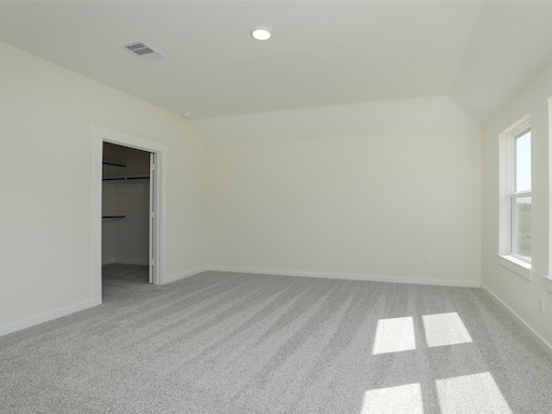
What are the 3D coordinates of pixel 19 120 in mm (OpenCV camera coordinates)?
(-2343, -800, 3181)

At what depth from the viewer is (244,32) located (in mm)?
2720

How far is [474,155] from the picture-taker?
4.36 metres

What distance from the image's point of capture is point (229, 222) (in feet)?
19.4

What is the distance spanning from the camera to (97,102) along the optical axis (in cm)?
391

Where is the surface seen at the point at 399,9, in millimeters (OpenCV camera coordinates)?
(898, -1435, 2265)

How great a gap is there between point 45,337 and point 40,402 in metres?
1.16

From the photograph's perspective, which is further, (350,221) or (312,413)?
(350,221)

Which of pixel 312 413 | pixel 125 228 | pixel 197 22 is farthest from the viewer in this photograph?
pixel 125 228

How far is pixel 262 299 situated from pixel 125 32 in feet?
10.1

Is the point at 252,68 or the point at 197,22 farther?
the point at 252,68

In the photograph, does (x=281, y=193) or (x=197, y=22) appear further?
(x=281, y=193)

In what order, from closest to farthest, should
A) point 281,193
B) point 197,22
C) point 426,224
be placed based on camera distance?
point 197,22
point 426,224
point 281,193

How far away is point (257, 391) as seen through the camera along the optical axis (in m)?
1.99

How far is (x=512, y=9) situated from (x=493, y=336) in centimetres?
257

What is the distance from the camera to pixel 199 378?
7.13ft

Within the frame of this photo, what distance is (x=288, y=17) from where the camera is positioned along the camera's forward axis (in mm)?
2457

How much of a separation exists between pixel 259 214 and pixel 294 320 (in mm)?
2715

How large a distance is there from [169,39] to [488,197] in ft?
13.4

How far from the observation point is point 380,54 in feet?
9.70

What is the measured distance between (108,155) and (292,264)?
437 cm

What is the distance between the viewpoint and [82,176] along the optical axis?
148 inches

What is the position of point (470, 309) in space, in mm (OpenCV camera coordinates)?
(2159, 1141, 3395)
